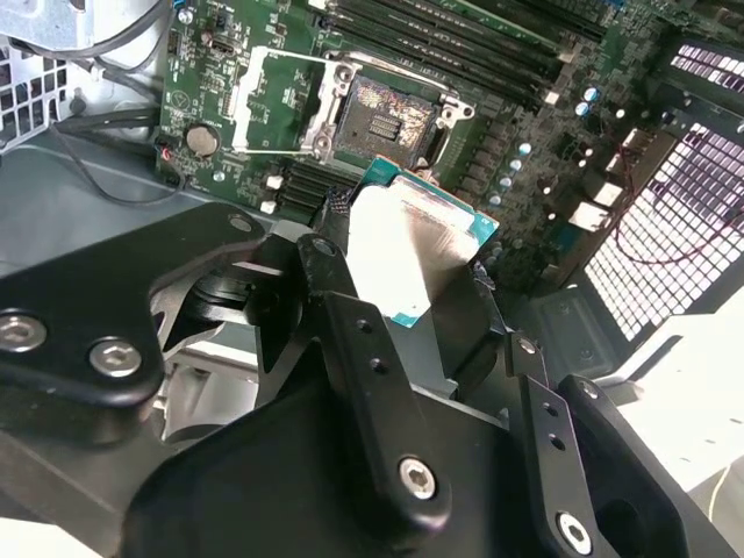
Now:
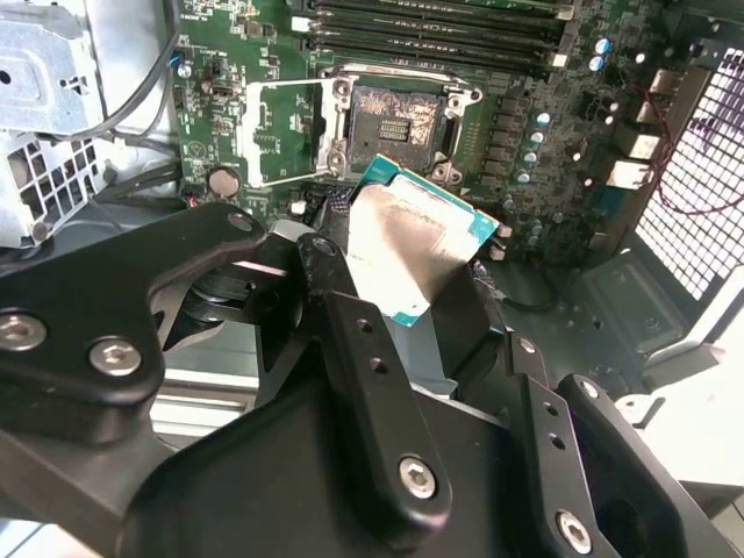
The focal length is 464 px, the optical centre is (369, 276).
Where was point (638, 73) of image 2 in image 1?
[615, 127]
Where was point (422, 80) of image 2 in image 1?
[422, 85]
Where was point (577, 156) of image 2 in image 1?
[547, 190]
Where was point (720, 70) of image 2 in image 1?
[684, 140]
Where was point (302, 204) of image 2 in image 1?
[279, 179]
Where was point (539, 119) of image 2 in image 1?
[521, 148]
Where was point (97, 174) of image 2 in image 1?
[63, 101]
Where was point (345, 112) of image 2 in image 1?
[342, 98]
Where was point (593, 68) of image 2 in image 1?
[578, 112]
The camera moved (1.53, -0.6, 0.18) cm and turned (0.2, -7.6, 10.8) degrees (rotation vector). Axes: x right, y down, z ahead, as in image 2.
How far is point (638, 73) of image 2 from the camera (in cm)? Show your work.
Same point in image 1: (615, 127)
Lens distortion: small
Corrected for the turn = (615, 127) rotated by (-0.2, 7.6, -10.8) degrees = (663, 64)
Shift in x = 663 - 638 = 25 px
Pixels from centre = 663 - 369 = 294 px
Depth = (focal length × move right - pixels from centre × move ahead) / shift = (464 × 1.53 - 294 × 0.18) / 25 = (709.92 - 52.92) / 25 = 657 / 25 = 26.3 cm
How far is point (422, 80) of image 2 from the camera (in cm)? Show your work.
Same point in image 1: (422, 85)
Lens distortion: small
Corrected for the turn = (422, 85) rotated by (-0.2, 7.6, -10.8) degrees = (447, 71)
Shift in x = 447 - 422 = 25 px
Pixels from centre = 447 - 369 = 78 px
Depth = (focal length × move right - pixels from centre × move ahead) / shift = (464 × 1.53 - 78 × 0.18) / 25 = (709.92 - 14.04) / 25 = 695.88 / 25 = 27.8 cm
